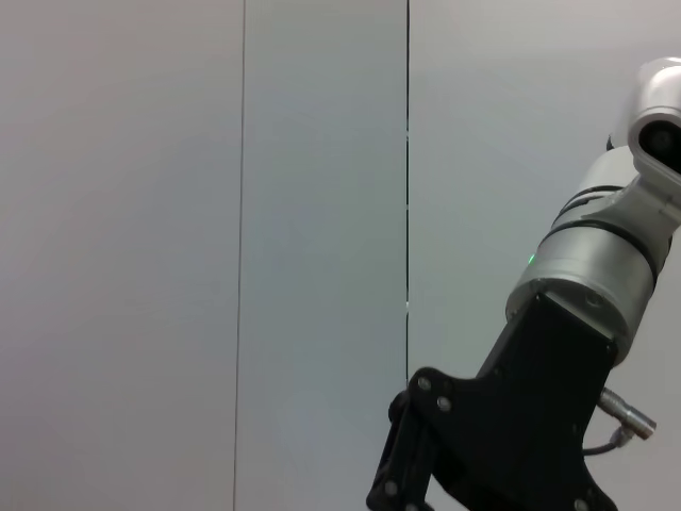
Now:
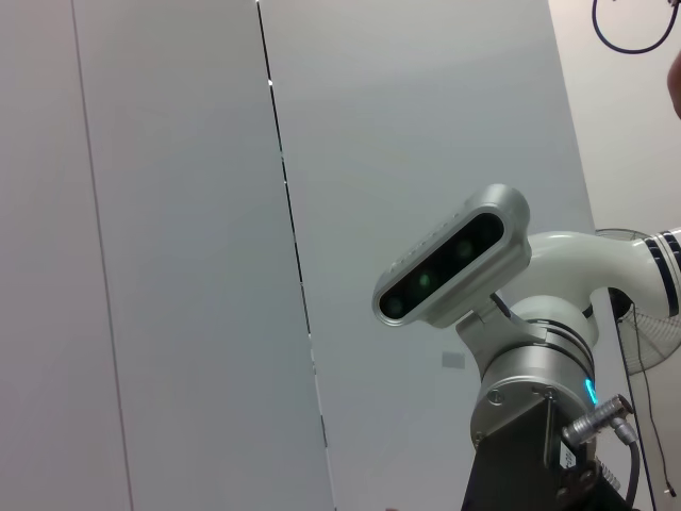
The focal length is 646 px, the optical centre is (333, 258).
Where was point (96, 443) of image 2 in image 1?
[214, 358]
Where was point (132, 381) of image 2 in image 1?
[250, 310]
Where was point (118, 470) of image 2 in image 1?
[229, 386]
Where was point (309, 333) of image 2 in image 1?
[406, 301]
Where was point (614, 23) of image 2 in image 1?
out of view
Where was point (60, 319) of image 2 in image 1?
[199, 242]
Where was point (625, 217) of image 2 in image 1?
out of view
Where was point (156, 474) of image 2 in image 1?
[259, 398]
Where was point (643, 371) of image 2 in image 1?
out of view
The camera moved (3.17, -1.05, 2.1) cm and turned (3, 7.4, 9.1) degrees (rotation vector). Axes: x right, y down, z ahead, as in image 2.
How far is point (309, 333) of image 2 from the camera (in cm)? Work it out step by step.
In image 1: (406, 301)
Lens distortion: small
Without the rotation = (406, 301) rotated by (-3, -7.4, -9.1) degrees = (331, 329)
Shift in x = 331 - 309 = 22 px
Pixels from centre = 331 - 333 = -2 px
Depth = (focal length * move right - pixels from centre * move ahead) / shift = (646 * 3.17 - (-2) * 2.1) / 22 = (2047.82 - (-4.2)) / 22 = 2052.02 / 22 = 93.3 cm
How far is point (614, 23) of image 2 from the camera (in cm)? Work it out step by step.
In image 1: out of view, so can't triangulate
Depth by eye: about 204.4 cm
